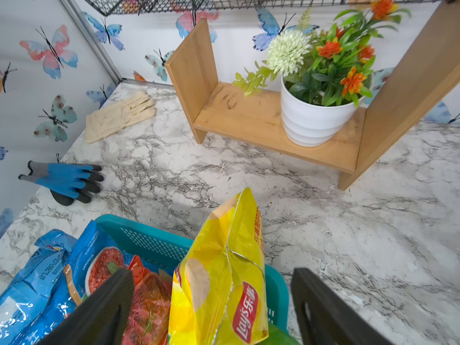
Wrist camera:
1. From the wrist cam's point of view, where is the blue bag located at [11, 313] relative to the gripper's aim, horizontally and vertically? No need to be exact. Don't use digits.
Left nine inches / down six inches.
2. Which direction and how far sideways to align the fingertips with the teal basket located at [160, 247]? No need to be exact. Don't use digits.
Left three inches.
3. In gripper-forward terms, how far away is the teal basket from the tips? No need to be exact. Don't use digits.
Eight inches.
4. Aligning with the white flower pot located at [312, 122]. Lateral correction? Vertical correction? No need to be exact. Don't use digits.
Right six inches / up one inch.
